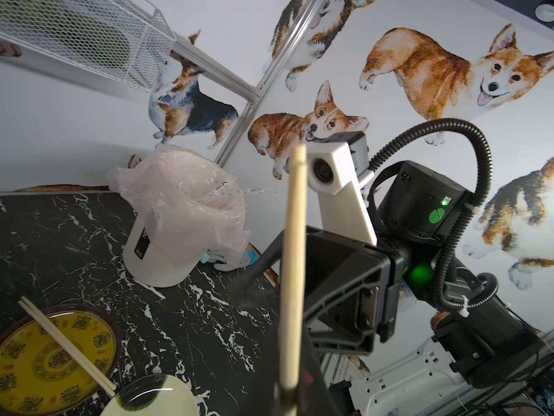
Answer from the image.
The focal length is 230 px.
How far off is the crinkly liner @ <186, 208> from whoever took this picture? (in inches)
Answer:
16 in
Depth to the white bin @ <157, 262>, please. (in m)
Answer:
0.49 m
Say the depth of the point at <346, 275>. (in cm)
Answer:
14 cm
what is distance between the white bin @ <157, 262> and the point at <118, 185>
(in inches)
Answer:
7 in
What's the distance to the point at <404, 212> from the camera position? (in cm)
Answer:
21 cm
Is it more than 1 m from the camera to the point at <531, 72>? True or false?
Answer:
false
